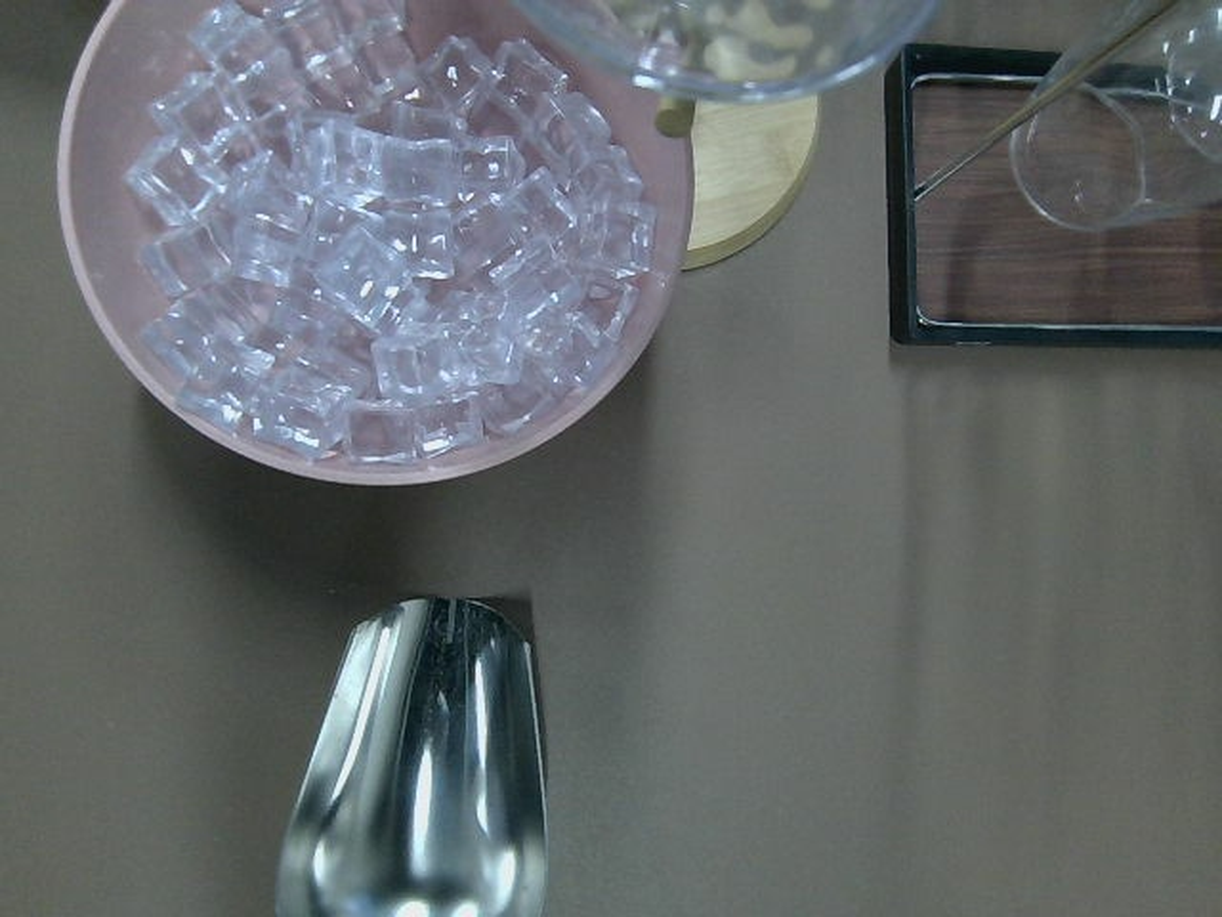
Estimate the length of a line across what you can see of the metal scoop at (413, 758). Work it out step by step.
Real size ≈ 8.7 cm
Edge pixels: (312, 758), (541, 758)
Size in the image = 541 - 312 = 229 px
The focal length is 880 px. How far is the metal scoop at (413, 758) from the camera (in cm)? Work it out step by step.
Distance = focal length · real size / size in the image = 880 · 8.7 / 229 = 33.4 cm
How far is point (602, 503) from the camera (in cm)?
37.5
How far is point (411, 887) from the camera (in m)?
0.326
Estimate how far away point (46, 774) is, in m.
0.345
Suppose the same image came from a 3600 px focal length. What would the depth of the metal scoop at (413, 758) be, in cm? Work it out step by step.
Distance = focal length · real size / size in the image = 3600 · 8.7 / 229 = 136.8 cm
